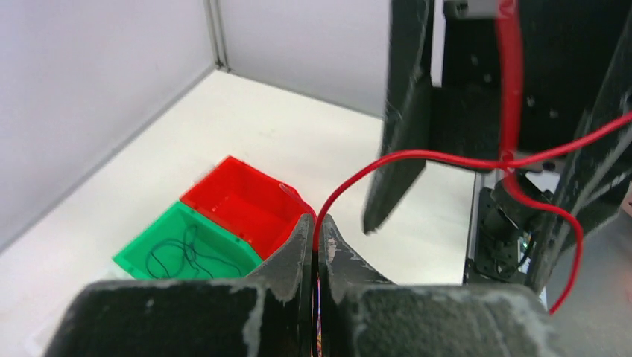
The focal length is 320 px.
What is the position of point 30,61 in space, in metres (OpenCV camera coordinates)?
(-0.439, -0.179, 0.482)

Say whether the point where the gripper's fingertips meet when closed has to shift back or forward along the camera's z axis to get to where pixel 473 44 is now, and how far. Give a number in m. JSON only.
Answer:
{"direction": "forward", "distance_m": 0.021}

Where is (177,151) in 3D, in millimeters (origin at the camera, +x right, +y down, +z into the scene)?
(-301, -59, 674)

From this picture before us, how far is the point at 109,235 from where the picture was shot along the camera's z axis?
1.774 feet

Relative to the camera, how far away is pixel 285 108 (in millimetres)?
788

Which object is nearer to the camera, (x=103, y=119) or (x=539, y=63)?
(x=539, y=63)

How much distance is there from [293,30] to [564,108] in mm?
740

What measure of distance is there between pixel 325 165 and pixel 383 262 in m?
0.237

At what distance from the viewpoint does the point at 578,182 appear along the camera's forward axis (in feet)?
0.387

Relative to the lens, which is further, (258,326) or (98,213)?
(98,213)

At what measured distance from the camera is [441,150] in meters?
0.200

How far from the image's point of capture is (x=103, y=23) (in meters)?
0.568

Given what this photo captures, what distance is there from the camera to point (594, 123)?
4.74 inches

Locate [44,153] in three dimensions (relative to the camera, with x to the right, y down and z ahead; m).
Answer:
(-0.472, -0.044, 0.543)

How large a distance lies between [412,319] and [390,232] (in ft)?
1.876

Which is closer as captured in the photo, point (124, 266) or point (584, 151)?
point (584, 151)

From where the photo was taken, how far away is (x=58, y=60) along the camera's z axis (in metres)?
0.518

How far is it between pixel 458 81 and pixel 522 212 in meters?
0.390

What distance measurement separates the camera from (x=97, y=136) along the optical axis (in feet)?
2.065

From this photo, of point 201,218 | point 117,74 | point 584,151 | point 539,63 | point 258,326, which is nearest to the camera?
point 258,326

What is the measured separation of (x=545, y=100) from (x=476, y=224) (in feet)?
1.611

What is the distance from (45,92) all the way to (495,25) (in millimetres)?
643

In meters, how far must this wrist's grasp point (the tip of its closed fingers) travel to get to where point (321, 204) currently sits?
0.465

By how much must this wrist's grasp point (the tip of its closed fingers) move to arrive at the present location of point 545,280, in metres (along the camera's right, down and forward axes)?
(0.086, 0.020, -0.030)

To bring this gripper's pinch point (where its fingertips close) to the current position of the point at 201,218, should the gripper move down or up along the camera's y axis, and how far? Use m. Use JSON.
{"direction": "down", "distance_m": 0.040}

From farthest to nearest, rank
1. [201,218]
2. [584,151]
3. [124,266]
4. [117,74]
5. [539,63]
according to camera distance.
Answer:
1. [117,74]
2. [201,218]
3. [124,266]
4. [539,63]
5. [584,151]

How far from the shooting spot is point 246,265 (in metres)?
0.490
